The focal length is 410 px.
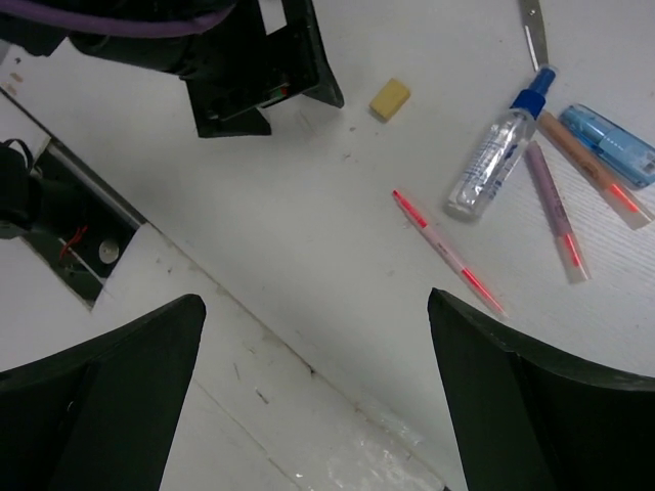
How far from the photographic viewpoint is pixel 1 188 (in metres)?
0.38

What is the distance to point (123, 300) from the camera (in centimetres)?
46.3

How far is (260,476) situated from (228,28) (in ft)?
1.26

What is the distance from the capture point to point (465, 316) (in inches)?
4.41

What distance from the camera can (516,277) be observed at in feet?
1.08

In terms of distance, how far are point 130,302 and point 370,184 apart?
0.995 feet

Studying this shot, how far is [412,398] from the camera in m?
0.35

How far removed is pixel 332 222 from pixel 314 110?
0.12m

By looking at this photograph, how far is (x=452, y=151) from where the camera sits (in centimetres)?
35.6

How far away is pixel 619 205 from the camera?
12.06 inches

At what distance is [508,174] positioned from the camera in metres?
0.33

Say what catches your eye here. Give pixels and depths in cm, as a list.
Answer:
- blue marker [620,146]: 30.2 cm
- pen [447,251]: 34.4 cm

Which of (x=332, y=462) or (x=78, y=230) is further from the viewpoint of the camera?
(x=78, y=230)

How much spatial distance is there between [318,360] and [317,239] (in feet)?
0.37

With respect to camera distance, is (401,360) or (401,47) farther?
(401,47)

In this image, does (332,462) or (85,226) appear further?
(85,226)

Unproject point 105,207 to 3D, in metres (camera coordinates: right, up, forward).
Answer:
(-0.269, 0.050, 0.484)

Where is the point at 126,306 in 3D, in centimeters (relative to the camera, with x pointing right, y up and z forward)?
(-23.3, -6.7, 46.0)
